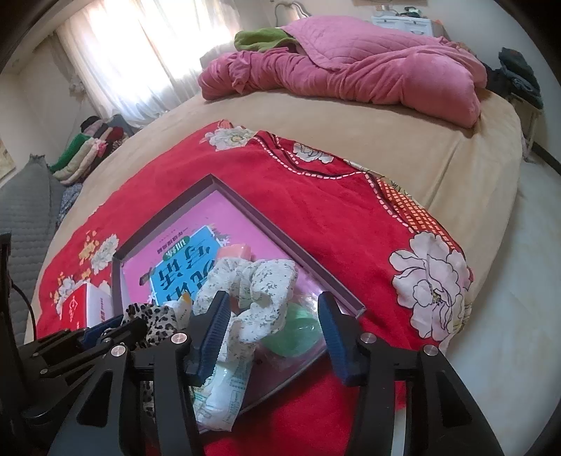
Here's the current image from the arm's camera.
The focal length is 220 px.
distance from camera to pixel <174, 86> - 192.4 centimetres
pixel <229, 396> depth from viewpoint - 11.6 centimetres
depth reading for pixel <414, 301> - 15.1 centimetres
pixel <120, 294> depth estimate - 25.0 centimetres
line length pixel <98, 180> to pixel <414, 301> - 142.5 centimetres
